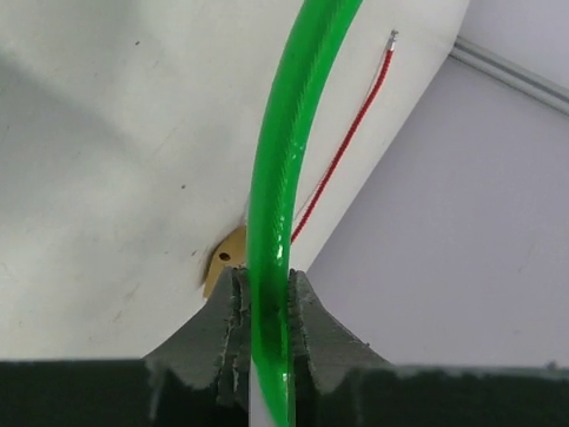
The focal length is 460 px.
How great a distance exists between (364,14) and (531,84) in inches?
23.80

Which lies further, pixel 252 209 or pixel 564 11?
pixel 564 11

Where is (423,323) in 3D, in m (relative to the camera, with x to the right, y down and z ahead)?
(0.228, 0.181, 0.759)

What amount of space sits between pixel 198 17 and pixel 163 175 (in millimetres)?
66

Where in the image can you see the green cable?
[290,111]

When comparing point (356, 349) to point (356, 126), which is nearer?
point (356, 349)

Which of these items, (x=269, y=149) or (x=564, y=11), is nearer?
(x=269, y=149)

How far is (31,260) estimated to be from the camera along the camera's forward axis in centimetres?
14.8

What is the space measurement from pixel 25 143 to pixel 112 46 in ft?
0.12

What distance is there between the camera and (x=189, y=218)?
0.784ft

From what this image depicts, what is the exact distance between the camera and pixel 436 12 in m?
0.51

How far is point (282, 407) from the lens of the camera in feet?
0.40

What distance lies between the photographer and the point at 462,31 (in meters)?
0.78

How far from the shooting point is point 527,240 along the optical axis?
0.76 meters

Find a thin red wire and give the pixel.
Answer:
[344, 145]

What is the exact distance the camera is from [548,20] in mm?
650

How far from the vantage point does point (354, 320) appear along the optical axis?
0.78 metres

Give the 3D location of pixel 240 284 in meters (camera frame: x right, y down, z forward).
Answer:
(-0.012, 0.019, 0.123)

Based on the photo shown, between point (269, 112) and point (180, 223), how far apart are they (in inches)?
5.29
